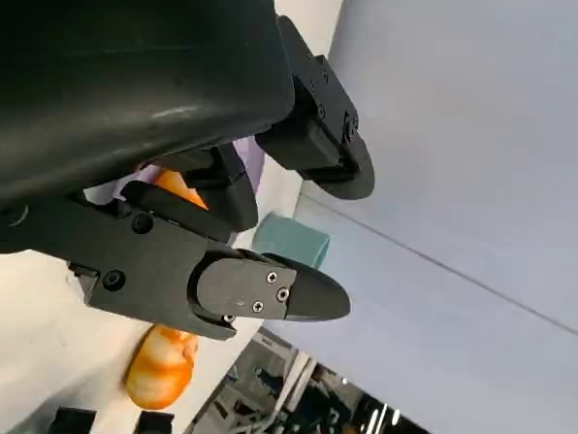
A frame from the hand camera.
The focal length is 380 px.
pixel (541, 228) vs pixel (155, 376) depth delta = 12 cm.
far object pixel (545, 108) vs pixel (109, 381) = Pixel (545, 108).
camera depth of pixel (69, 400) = 31 cm.
